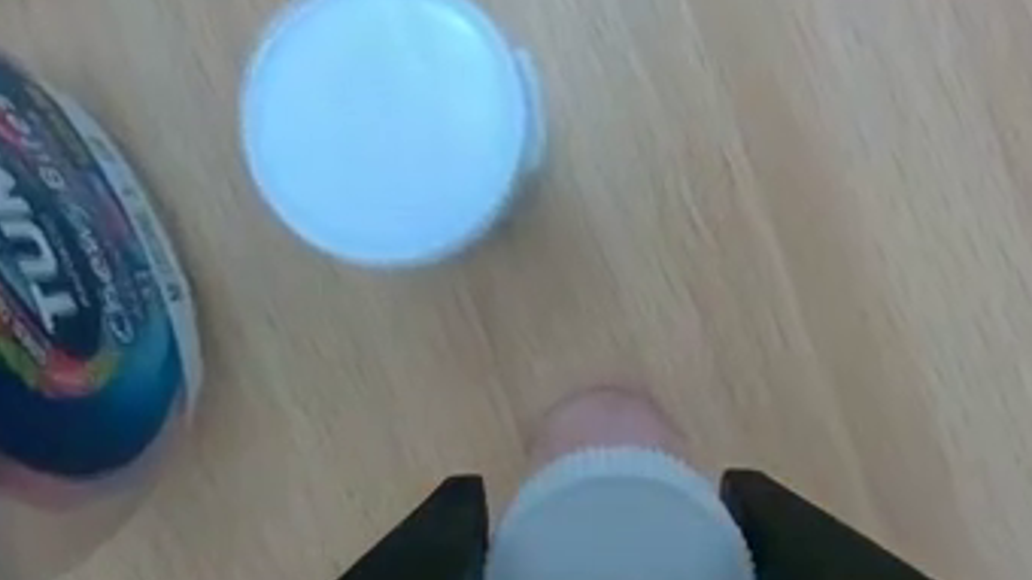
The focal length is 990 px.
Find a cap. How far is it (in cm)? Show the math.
Position in the image: (390, 113)
Edge pixels: (280, 13), (493, 226)
Size in pixels = √((493 - 280)² + (226 - 13)²) = 301 px
Actual size ≈ 2.7 cm
Distance from the camera = focal length · actual size / size in pixels = 990 · 2.7 / 301 = 8.9 cm
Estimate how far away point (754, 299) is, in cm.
14.9
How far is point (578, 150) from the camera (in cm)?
14.8
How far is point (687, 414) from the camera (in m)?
0.15
